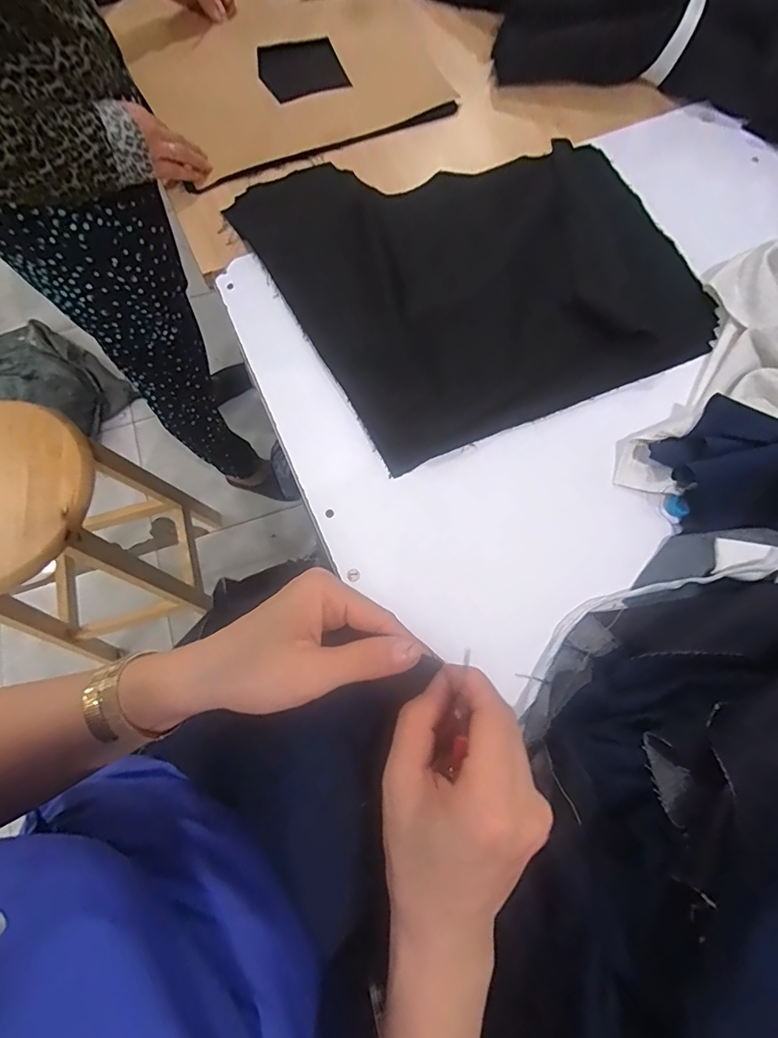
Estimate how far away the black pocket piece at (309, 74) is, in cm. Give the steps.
Opposite edges: (259, 78), (339, 58)
Actual size: about 12.1 cm
Apparent size = sqrt((339 - 259)^2 + (78 - 58)^2) = 82 px
Focal length: about 480 px
Depth = focal length * actual size / apparent size = 480 * 12.1 / 82 = 70.8 cm
